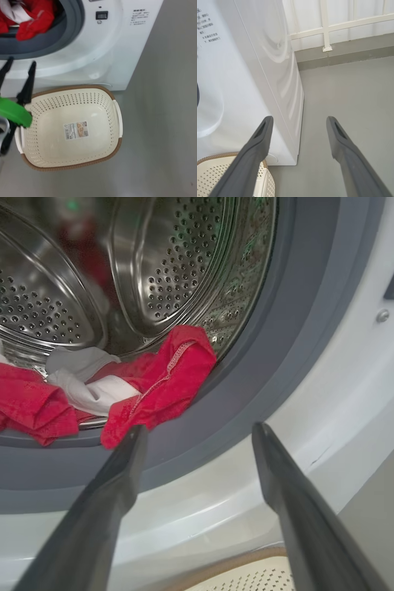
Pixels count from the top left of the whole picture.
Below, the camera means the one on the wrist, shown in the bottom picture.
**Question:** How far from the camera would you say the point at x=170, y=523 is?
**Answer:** approximately 22.9 cm

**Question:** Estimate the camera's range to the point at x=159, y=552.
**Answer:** approximately 23.9 cm

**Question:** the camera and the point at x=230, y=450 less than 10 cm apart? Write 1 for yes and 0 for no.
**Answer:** 0

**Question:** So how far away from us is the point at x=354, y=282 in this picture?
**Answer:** approximately 13.3 cm

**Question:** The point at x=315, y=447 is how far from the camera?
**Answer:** approximately 20.7 cm

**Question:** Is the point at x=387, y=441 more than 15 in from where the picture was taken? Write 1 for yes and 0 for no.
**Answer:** 0

